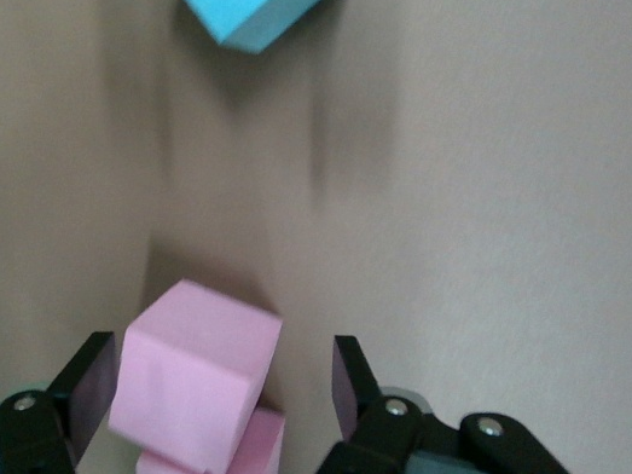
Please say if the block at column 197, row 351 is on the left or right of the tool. left
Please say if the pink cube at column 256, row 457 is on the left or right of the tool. right
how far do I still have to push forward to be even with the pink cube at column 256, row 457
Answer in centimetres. 6.6 centimetres
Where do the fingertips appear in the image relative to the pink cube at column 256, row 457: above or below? above
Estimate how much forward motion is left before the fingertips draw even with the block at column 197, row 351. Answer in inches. 1.8 inches
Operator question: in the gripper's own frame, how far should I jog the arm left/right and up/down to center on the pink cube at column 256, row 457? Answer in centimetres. 1.2 centimetres right, 8.0 centimetres down
